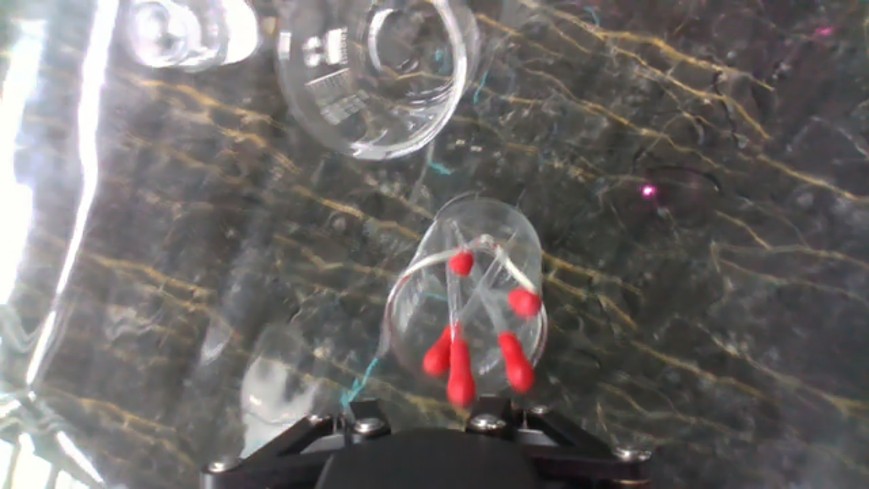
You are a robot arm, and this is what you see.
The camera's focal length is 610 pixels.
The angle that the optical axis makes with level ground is 65°.
